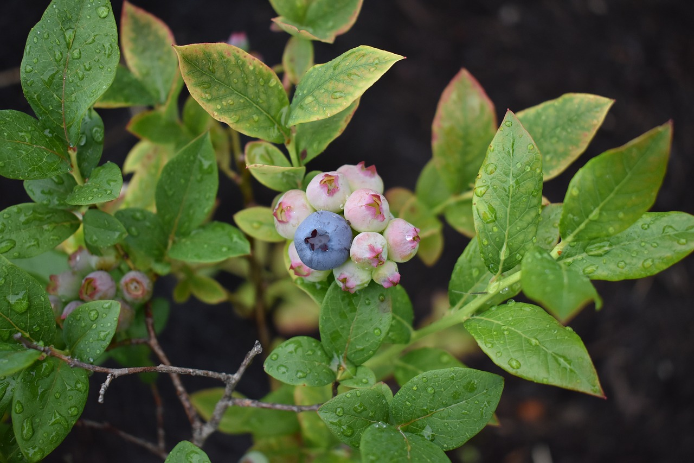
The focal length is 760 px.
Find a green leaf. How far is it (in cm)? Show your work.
Position in the image: (507, 197)
Edges: (500, 270), (514, 114)
Size in the image = √((514 - 500)² + (270 - 114)²) = 157 px
Real size ≈ 3.7 cm
Distance from the camera = focal length × real size / size in the image = 760 × 3.7 / 157 = 17.9 cm
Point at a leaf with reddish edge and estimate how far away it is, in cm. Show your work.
Position in the image: (462, 131)
Edges: (455, 192), (466, 69)
Size in the image = √((466 - 455)² + (192 - 69)²) = 123 px
Real size ≈ 4.0 cm
Distance from the camera = focal length × real size / size in the image = 760 × 4.0 / 123 = 24.7 cm
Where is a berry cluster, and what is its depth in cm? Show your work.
Position in the image: (345, 230)
Edges: (278, 200), (409, 259)
Size in the image = √((409 - 278)² + (259 - 200)²) = 144 px
Real size ≈ 3.5 cm
Distance from the camera = focal length × real size / size in the image = 760 × 3.5 / 144 = 18.5 cm
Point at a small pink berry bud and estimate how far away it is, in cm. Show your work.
Position in the image: (290, 213)
Edges: (281, 235), (300, 190)
Size in the image = √((300 - 281)² + (235 - 190)²) = 49 px
Real size ≈ 1.2 cm
Distance from the camera = focal length × real size / size in the image = 760 × 1.2 / 49 = 18.6 cm
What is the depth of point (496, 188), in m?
0.179
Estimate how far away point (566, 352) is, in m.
0.172
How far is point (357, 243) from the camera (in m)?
0.180
